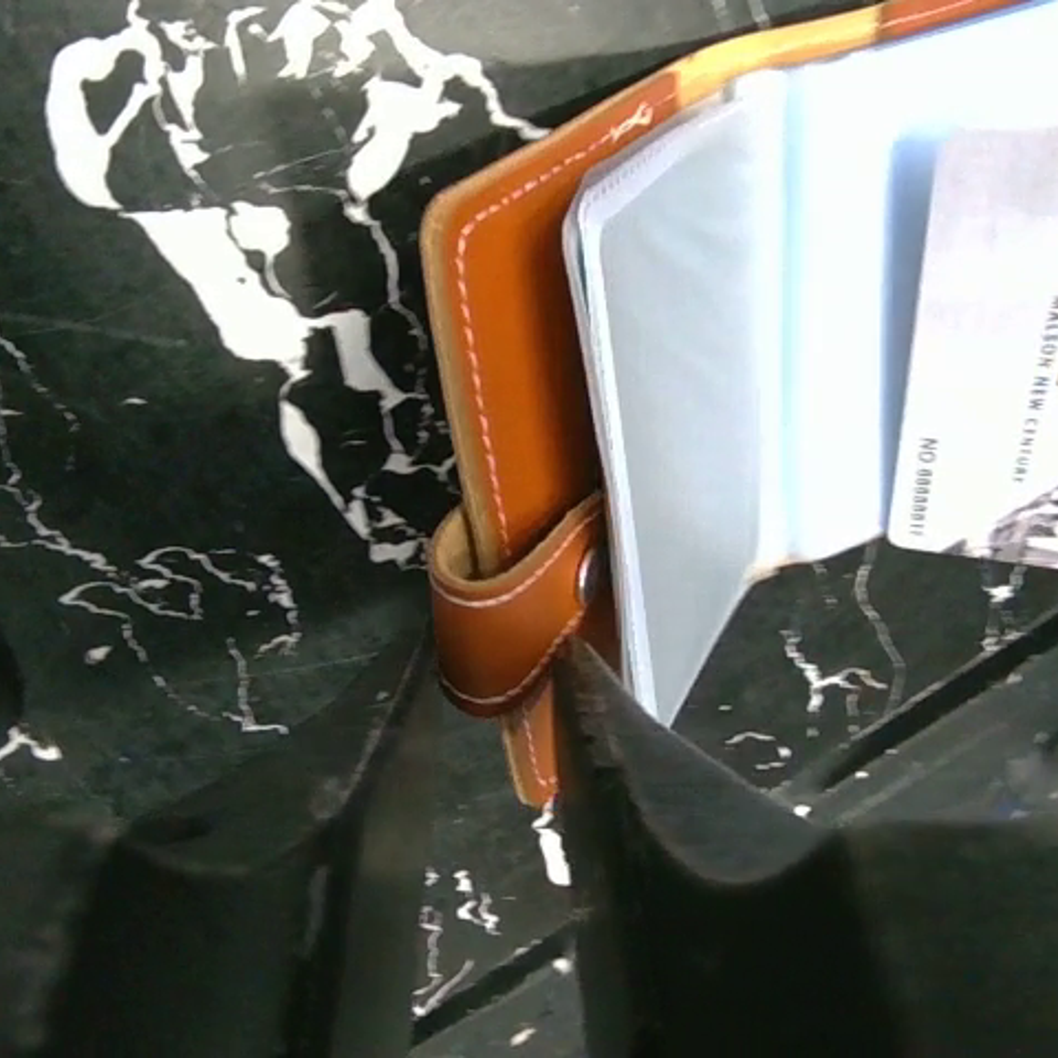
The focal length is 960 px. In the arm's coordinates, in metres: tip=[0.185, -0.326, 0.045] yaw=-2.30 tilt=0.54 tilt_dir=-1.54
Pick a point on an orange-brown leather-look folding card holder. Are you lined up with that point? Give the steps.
Orange-brown leather-look folding card holder: pixel (519, 567)
Spot straight below the gripper: (489, 651)
Error right in the picture ≈ -0.002 m
Error up in the picture ≈ 0.023 m
Picture right, in the arm's axes = (cos(yaw), sin(yaw)) = (cos(-2.30), sin(-2.30)) = (-0.666, -0.746)
Picture up, in the arm's axes = (-sin(yaw), cos(yaw)) = (0.746, -0.666)
Move = error right × picture right + error up × picture up = -0.002 × (-0.666, -0.746) + 0.023 × (0.746, -0.666) = (0.018, -0.014) m
New position = tip + move = (0.185, -0.326) + (0.018, -0.014) = (0.203, -0.340) m
Distance to move = √(0.018² + (-0.014)²) = 0.023 m
Lined up (within 0.02 m)? 0.023 ≥ 0.02, so no
